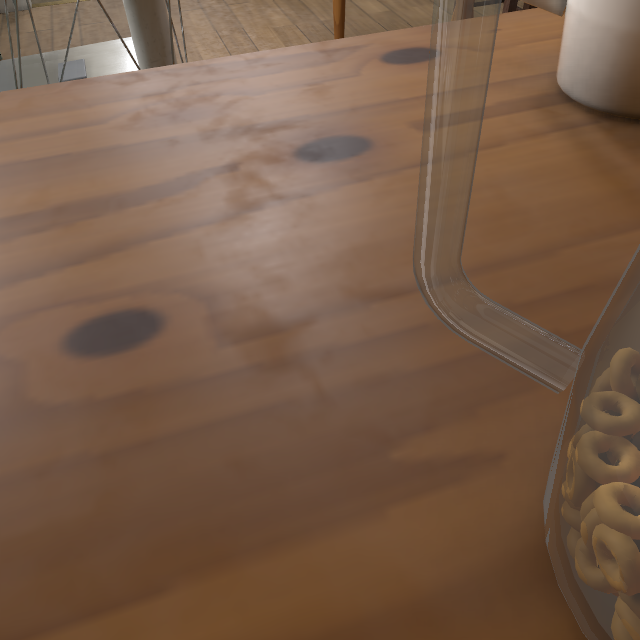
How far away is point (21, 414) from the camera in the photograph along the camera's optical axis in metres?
0.173

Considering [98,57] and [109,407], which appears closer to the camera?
[109,407]

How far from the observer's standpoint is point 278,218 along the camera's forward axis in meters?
0.239

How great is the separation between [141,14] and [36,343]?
62.24 inches

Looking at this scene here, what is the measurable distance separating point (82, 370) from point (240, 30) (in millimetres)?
3076

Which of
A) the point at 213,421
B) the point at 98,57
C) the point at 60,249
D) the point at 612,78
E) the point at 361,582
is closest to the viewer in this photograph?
the point at 361,582

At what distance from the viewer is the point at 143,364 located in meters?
0.185

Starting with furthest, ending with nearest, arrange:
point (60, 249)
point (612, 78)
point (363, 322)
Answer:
point (612, 78)
point (60, 249)
point (363, 322)

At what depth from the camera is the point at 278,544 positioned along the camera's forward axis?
0.468 feet

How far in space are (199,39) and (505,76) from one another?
9.334 feet

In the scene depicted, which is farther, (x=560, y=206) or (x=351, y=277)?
(x=560, y=206)

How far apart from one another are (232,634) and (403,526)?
47mm

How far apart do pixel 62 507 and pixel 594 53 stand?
298 mm

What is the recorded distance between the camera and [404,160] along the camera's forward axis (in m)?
0.269

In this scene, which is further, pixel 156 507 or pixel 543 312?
pixel 543 312

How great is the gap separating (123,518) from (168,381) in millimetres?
45

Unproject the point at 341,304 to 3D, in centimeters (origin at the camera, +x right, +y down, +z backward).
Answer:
(0.8, -0.5, -20.2)

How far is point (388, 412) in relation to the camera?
169 millimetres

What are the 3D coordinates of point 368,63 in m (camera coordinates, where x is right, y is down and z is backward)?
(0.029, -0.155, -0.349)

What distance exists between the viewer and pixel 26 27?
2996mm

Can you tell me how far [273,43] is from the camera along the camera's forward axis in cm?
274.0

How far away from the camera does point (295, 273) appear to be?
21.4 centimetres

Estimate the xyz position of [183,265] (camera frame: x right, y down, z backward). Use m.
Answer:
(-0.052, -0.021, -0.220)
